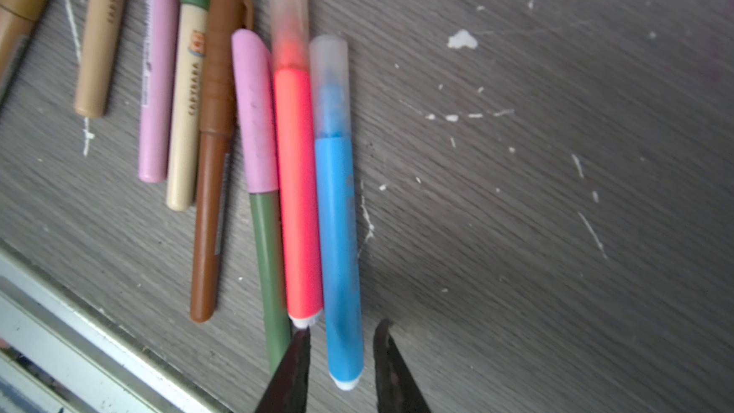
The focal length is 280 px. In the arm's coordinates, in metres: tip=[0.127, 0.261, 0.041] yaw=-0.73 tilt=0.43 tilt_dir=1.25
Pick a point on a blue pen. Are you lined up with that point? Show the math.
Blue pen: at (336, 212)
Where the gripper would land: (351, 311)
Offset right in the image ≈ -0.006 m
Offset up in the image ≈ 0.038 m
Image right, in the arm's axes = (cos(yaw), sin(yaw)) = (cos(-0.73), sin(-0.73)) = (0.745, -0.667)
Image up, in the arm's axes = (-sin(yaw), cos(yaw)) = (0.667, 0.745)
Move = offset right · image right + offset up · image up = -0.006 · (0.745, -0.667) + 0.038 · (0.667, 0.745) = (0.021, 0.032) m
Target = tip + move = (0.127, 0.261) + (0.021, 0.032) = (0.148, 0.293) m
Distance to move = √(0.021² + 0.032²) = 0.038 m
Lined up (within 0.02 m)? 0.038 ≥ 0.02, so no
